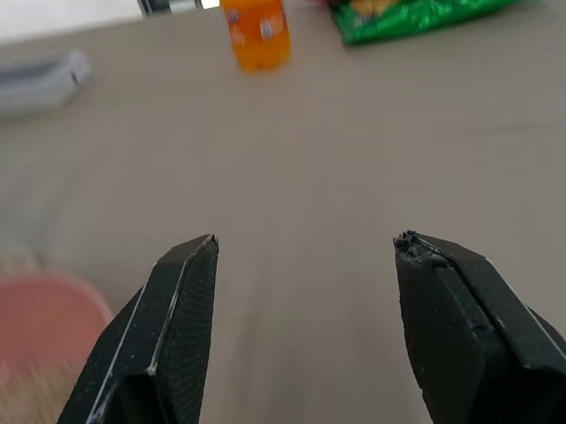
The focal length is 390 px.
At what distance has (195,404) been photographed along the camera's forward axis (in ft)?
0.232

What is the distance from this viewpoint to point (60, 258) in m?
0.274

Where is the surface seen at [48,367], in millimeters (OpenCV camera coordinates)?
(-124, 83, 195)

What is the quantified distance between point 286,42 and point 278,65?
0.026 metres

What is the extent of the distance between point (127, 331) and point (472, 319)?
2.24 inches

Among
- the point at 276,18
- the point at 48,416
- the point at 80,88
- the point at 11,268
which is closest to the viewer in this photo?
the point at 48,416

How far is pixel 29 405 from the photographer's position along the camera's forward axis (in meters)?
0.189

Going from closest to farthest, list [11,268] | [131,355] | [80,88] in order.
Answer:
[131,355] < [11,268] < [80,88]

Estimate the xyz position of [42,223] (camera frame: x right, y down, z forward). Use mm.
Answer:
(-200, 9, 310)

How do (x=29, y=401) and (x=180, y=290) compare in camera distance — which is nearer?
(x=180, y=290)

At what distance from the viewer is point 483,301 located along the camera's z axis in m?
0.066

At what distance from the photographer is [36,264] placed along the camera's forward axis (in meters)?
0.274

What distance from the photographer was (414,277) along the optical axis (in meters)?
0.086

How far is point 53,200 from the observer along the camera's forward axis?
332 millimetres

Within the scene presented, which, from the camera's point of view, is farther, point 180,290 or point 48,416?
point 48,416

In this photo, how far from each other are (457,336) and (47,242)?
0.310 meters

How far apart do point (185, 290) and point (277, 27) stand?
15.12 inches

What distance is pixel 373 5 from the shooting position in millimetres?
421

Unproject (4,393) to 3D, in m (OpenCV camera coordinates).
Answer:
(-0.147, 0.096, 0.193)

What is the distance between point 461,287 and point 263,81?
387 millimetres

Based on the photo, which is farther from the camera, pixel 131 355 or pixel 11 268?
pixel 11 268

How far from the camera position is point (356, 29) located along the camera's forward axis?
41.1cm

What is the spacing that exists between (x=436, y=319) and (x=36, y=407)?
208 millimetres
